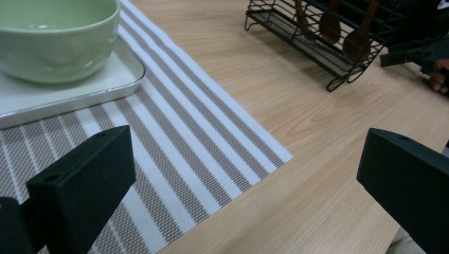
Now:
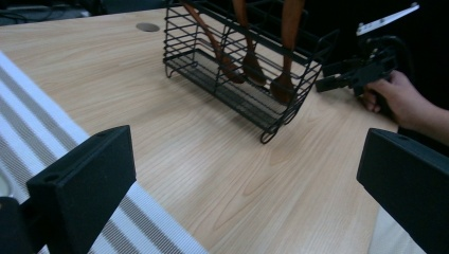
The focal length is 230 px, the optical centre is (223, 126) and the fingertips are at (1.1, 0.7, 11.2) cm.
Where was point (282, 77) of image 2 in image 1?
[357, 32]
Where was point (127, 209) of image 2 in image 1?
[220, 105]
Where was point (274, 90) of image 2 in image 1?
[347, 45]
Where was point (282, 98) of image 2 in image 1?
[353, 53]
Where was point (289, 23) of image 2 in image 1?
out of view
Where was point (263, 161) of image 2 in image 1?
[328, 103]
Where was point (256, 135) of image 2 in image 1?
[323, 85]
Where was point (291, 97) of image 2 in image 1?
[362, 53]
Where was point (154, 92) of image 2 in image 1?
[235, 38]
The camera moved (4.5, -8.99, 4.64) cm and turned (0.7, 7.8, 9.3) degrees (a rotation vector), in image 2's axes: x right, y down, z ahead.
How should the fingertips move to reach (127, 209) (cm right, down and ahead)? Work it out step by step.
In image 1: (220, 105)
Lens distortion: small
With the camera's turn undone = (220, 105) rotated by (-0.7, -7.8, -9.3) degrees = (185, 111)
Disparity in y = 111 - 209 = -98 px
Pixels from centre = 111 - 126 = -15 px
Depth = (focal length * move down - pixels from centre * move ahead) / disparity = (230 * (-8.99) - (-15) * 4.64) / (-98) = (-2067.7 - (-69.6)) / (-98) = -1998.1 / (-98) = 20.4 cm
Right of the camera = (x - centre x) * depth / focal length = (127 - 223) * 20.4 / 230 = -8.5 cm
Down from the camera = (y - centre y) * depth / focal length = (209 - 126) * 20.4 / 230 = 7.4 cm
Offset = (right, down, depth) - fingertips = (-8.5, 7.4, 20.4) - (1.1, 0.7, 11.2) = (-9.6, 6.7, 9.2) cm
Between the fingers? no
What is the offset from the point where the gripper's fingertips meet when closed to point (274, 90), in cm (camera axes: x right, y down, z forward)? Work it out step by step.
In image 1: (347, 45)
Lens distortion: small
With the camera's turn undone = (347, 45) rotated by (-0.7, -7.8, -9.3) degrees = (296, 37)
Disparity in y = 37 - 90 = -53 px
Pixels from centre = 37 - 126 = -89 px
Depth = (focal length * move down - pixels from centre * move ahead) / disparity = (230 * (-8.99) - (-89) * 4.64) / (-53) = (-2067.7 - (-412.96)) / (-53) = -1654.74 / (-53) = 31.2 cm
Right of the camera = (x - centre x) * depth / focal length = (274 - 223) * 31.2 / 230 = 6.9 cm
Down from the camera = (y - centre y) * depth / focal length = (90 - 126) * 31.2 / 230 = -4.9 cm
Offset = (right, down, depth) - fingertips = (6.9, -4.9, 31.2) - (1.1, 0.7, 11.2) = (5.8, -5.6, 20.0) cm
Between the fingers? no
